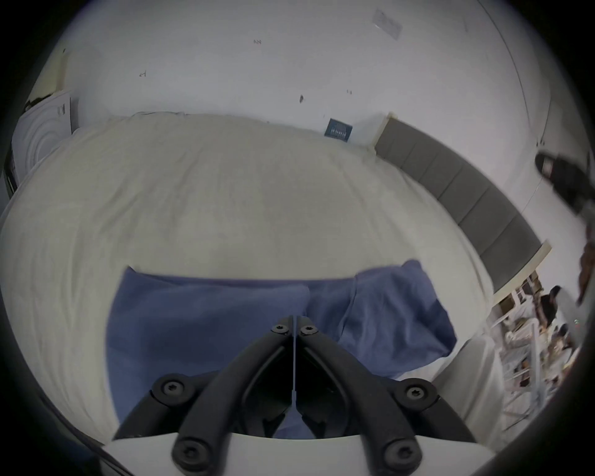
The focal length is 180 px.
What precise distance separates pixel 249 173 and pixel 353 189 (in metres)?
0.281

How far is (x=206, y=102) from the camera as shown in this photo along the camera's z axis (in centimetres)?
69.8

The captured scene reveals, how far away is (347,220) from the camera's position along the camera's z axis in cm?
35.2

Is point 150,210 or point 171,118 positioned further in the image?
point 171,118

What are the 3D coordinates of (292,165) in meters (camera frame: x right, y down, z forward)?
(-0.015, -0.196, 0.443)

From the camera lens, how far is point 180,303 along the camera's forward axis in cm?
14.6

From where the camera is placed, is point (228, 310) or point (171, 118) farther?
point (171, 118)

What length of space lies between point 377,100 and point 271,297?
1.327 m

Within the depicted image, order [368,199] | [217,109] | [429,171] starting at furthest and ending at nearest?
[217,109] > [429,171] > [368,199]

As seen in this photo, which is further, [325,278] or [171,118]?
[171,118]

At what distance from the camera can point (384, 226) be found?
388 millimetres

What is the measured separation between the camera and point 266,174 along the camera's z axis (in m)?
0.370

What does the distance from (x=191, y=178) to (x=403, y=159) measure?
1019 millimetres

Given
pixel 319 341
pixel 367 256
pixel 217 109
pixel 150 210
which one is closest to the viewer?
pixel 319 341

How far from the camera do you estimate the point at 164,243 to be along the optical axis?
18.8cm

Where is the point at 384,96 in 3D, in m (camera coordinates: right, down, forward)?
(0.587, -0.964, 0.841)

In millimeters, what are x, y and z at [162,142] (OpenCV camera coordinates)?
(-383, -275, 353)

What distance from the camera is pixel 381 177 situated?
0.645 meters

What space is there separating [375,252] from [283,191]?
217mm

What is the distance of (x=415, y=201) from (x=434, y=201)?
0.153m

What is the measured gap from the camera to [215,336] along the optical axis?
13.9 cm

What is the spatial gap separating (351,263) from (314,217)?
107 mm

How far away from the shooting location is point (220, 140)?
442 mm
